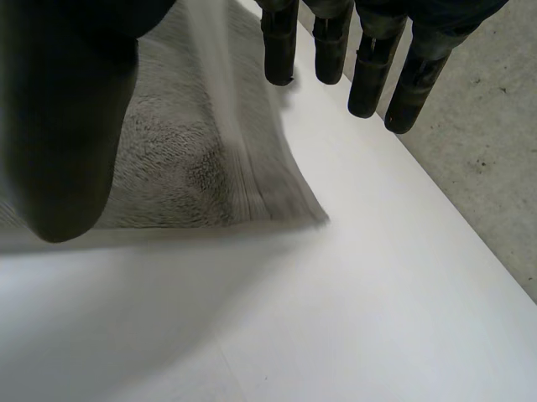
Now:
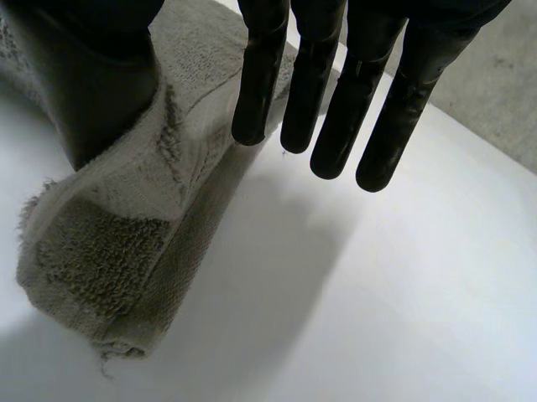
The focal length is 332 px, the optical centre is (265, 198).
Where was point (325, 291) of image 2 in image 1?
out of view
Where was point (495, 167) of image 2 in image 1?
out of view
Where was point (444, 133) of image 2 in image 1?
[515, 316]
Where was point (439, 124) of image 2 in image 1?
[511, 301]
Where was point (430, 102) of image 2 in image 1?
[505, 267]
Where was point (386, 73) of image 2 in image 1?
[465, 220]
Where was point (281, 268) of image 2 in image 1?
out of view
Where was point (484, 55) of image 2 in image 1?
out of view
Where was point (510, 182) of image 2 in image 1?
out of view
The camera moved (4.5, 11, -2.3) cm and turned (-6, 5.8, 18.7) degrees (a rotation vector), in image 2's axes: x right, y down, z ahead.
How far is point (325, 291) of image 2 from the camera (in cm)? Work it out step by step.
Same point in image 1: out of view, so can't triangulate
Depth by eye ≈ 30.9 cm
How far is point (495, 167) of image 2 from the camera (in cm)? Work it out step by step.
Same point in image 1: out of view, so can't triangulate
Depth by eye ≈ 53.4 cm
